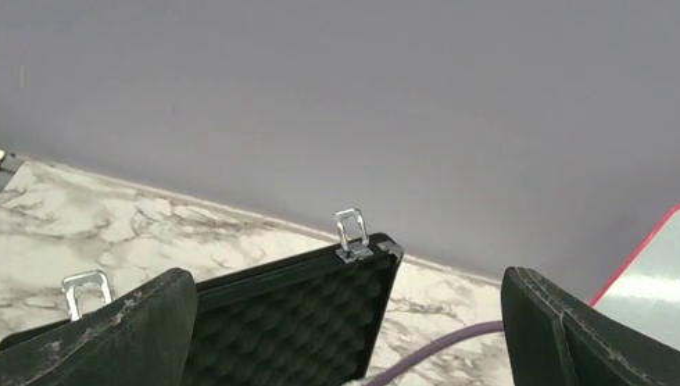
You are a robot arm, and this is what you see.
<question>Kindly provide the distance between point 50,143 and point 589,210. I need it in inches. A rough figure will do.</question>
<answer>28 in</answer>
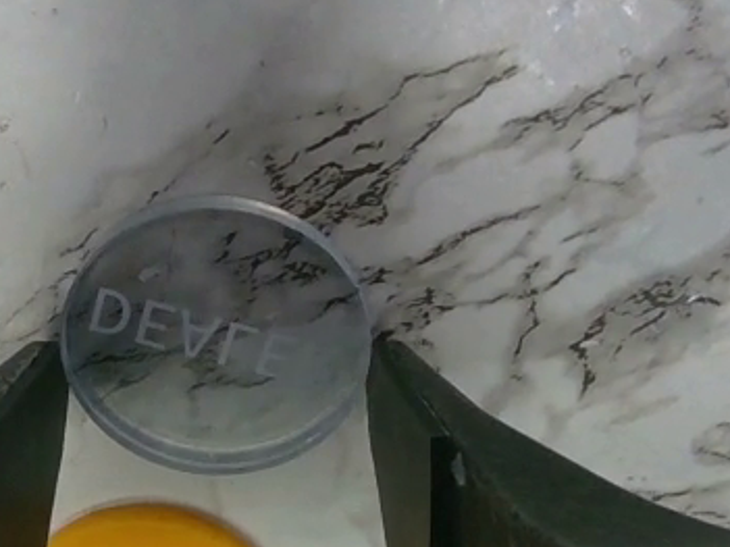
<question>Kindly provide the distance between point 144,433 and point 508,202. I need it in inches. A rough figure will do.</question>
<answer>3 in</answer>
